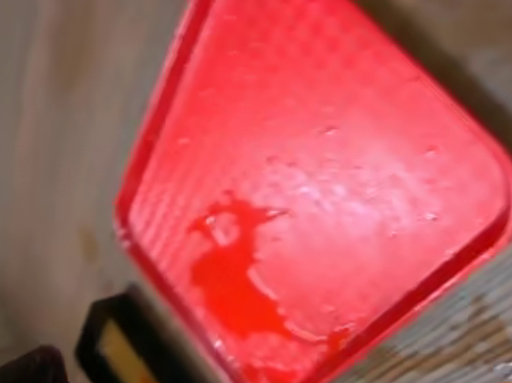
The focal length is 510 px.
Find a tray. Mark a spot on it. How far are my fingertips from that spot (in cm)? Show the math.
Where the fingertips would meet: pixel (310, 371), depth ≈ 9.5 cm
Tray: pixel (322, 194), depth ≈ 40.6 cm
Forward = object depth - fingertip depth = 40.6 - 9.5 = 31.1 cm
Right of the fingertips ≈ 0.8 cm
Down from the fingertips ≈ -2.6 cm
Distance = sqrt(forward^2 + right^2 + down^2) = sqrt(31.1^2 + 0.8^2 + (-2.6)^2) = 31.2 cm
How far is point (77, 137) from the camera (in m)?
0.624
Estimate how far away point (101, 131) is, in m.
0.588
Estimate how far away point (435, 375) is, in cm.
39.6
